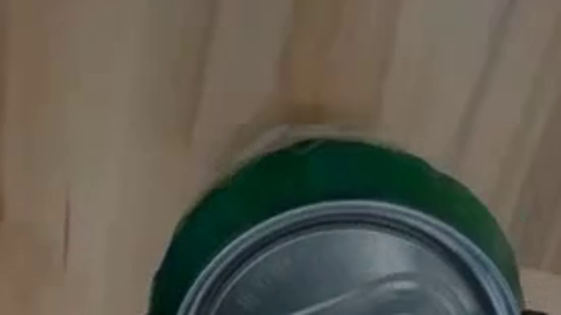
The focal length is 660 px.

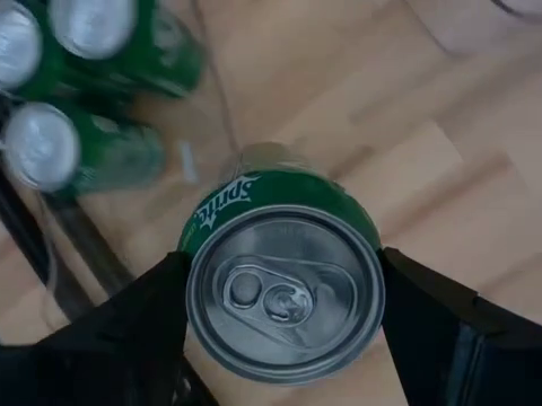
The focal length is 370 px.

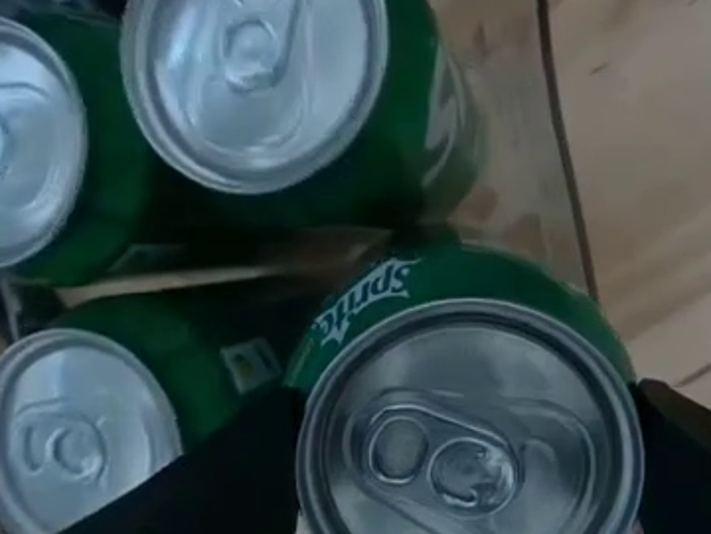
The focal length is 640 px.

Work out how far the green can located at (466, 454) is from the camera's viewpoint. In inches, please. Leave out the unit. 3.7
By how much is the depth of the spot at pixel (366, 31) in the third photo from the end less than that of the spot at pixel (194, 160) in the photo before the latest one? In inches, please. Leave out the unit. 4.7
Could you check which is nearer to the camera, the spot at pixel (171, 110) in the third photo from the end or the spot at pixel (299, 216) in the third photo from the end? spot at pixel (299, 216) in the third photo from the end
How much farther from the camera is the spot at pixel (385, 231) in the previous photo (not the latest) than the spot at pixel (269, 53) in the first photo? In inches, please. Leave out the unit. 4.0
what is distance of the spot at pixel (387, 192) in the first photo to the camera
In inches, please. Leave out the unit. 3.6
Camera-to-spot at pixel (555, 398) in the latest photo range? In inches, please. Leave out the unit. 3.7
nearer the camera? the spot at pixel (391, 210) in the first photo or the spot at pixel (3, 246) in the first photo spot at pixel (391, 210) in the first photo
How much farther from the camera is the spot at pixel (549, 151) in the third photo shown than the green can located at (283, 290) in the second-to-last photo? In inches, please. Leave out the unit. 5.2
